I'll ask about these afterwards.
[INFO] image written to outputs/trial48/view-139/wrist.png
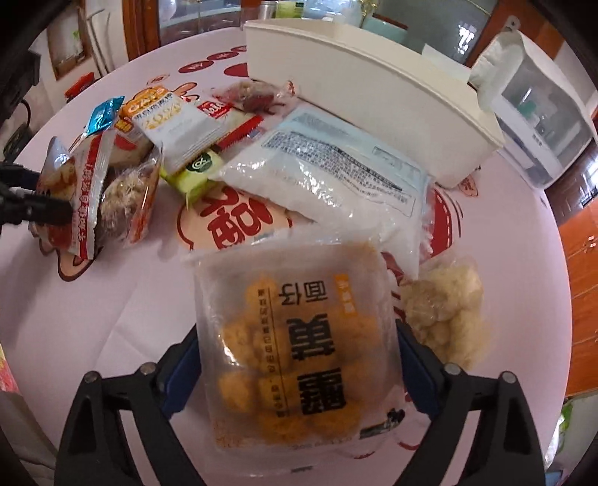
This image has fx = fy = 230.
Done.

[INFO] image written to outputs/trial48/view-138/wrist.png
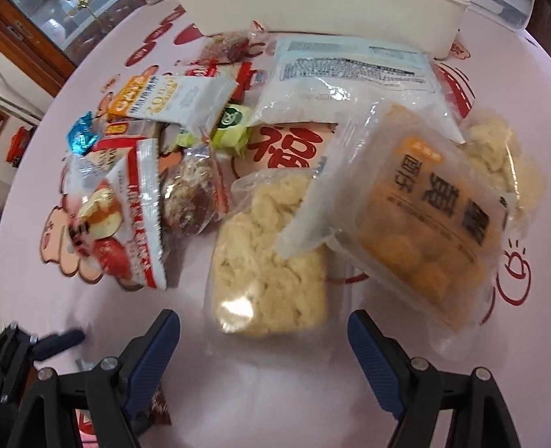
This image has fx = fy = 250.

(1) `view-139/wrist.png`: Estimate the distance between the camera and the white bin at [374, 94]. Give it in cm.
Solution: 16.6 cm, roughly.
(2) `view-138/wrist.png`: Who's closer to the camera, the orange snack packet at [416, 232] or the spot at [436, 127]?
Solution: I'd say the orange snack packet at [416, 232].
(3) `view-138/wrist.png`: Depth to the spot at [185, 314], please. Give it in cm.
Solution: It's 14.5 cm away.
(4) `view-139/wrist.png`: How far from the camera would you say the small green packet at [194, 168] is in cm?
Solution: I'd estimate 13.6 cm.
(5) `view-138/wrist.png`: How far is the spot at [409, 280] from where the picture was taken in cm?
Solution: That's 9.4 cm.
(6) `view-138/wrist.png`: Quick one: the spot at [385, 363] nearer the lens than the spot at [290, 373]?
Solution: yes
